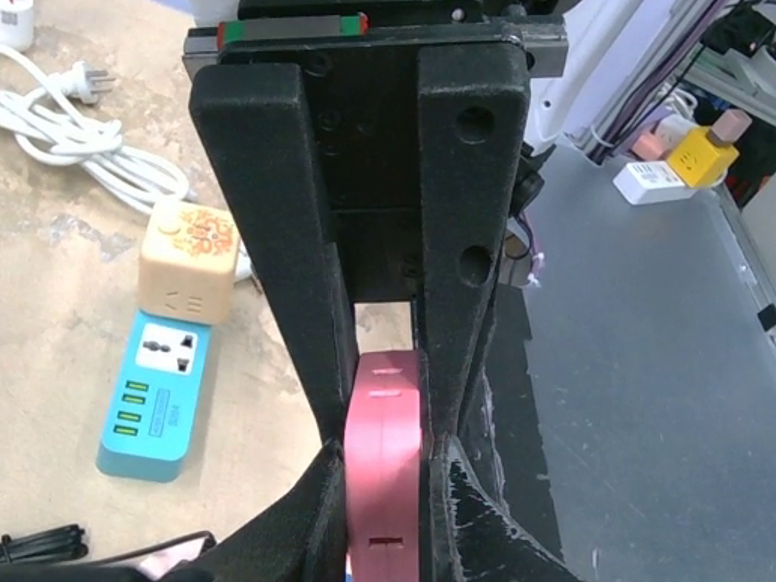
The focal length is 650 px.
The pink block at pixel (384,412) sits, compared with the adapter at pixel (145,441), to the right in the photo.
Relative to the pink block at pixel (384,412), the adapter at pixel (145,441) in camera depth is farther.
